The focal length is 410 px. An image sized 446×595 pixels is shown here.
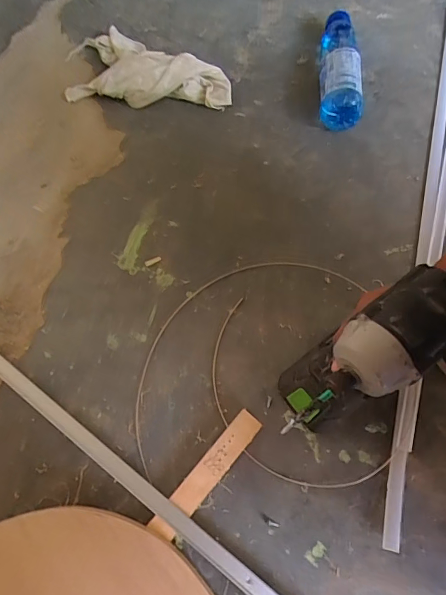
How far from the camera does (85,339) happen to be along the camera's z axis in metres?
0.517

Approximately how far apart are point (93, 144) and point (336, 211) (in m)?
0.376

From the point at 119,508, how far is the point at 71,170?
461 mm

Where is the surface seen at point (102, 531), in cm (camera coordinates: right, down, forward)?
(-12.1, 23.4, 41.0)

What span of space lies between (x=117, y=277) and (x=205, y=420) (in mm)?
220

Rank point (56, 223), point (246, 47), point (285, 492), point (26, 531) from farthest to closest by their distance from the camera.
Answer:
1. point (246, 47)
2. point (56, 223)
3. point (285, 492)
4. point (26, 531)

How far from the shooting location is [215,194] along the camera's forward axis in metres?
0.598

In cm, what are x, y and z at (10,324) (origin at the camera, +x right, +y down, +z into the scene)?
(-27.1, 3.5, 52.5)

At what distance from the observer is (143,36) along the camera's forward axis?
0.724m

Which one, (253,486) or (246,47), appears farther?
(246,47)

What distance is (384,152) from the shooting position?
2.027ft

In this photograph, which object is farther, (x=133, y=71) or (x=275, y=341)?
(x=133, y=71)

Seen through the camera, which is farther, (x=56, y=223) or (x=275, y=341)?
(x=56, y=223)

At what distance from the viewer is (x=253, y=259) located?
55.8 cm

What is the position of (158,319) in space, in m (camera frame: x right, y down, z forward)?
(-0.084, 0.028, 0.530)

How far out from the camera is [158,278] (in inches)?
21.63

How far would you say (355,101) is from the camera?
0.592m

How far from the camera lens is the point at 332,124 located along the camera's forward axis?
0.622 m

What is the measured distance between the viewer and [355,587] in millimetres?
428

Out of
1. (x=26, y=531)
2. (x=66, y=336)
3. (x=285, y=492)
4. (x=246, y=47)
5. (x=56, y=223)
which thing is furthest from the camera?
(x=246, y=47)

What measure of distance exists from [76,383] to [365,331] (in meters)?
0.355

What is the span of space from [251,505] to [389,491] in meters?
0.155

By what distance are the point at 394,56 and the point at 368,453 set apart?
0.641 meters
